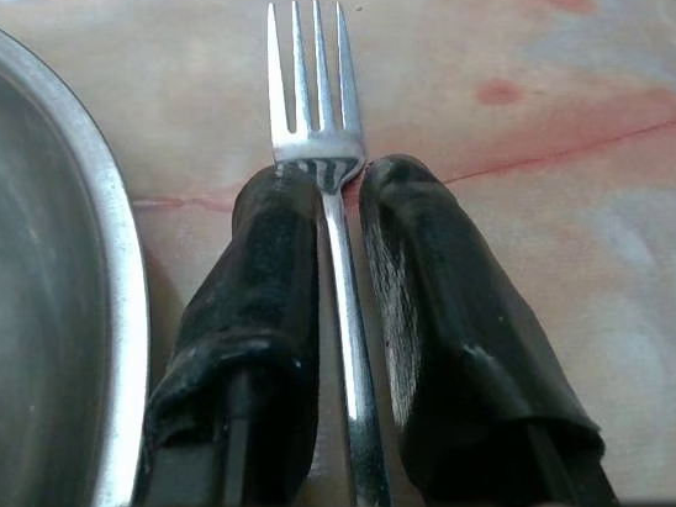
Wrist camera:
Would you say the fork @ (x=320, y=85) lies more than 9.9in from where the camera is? No.
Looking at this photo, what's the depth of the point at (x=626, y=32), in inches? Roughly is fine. About 6in.
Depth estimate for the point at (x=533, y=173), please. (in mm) About 120mm.
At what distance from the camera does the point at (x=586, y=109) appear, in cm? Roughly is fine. About 13cm.
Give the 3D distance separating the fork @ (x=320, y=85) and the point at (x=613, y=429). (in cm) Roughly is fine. About 10cm.
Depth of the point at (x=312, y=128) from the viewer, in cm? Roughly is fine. About 13cm.
